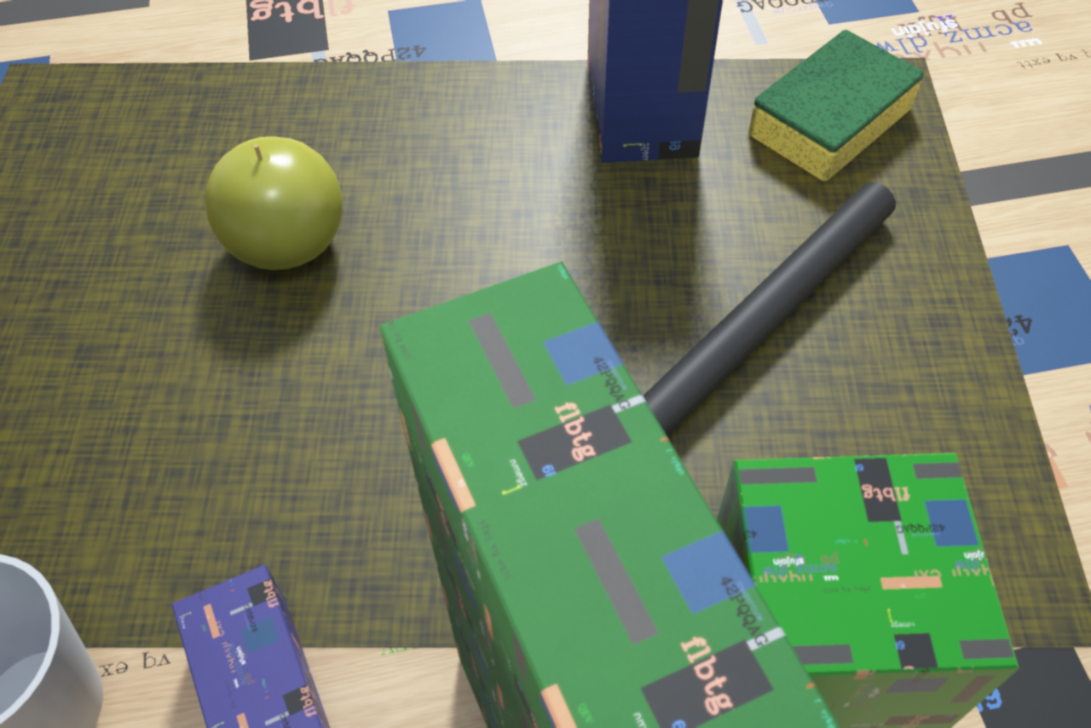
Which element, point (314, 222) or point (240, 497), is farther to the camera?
point (314, 222)

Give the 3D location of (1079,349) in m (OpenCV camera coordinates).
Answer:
(0.306, -0.008, 0.593)

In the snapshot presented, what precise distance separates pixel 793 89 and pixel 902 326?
17.7cm

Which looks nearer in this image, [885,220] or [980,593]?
[980,593]

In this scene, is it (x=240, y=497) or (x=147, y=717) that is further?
(x=240, y=497)

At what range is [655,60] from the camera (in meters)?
0.614

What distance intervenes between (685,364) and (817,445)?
84mm

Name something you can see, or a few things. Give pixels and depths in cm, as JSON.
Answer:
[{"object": "box", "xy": [874, 582], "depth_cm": 29.5}]

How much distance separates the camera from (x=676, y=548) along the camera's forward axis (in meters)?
0.237

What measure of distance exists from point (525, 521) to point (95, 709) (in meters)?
0.332

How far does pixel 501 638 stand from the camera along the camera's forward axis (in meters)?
0.260

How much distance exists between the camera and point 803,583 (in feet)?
0.969

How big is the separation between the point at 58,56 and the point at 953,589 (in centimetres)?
71.2

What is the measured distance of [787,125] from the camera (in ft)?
2.165

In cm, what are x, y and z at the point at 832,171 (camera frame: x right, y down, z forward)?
(18.4, -12.3, 66.3)

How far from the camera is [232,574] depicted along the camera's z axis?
0.520 meters

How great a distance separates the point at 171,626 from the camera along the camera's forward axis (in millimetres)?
506

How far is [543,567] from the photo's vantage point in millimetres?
234
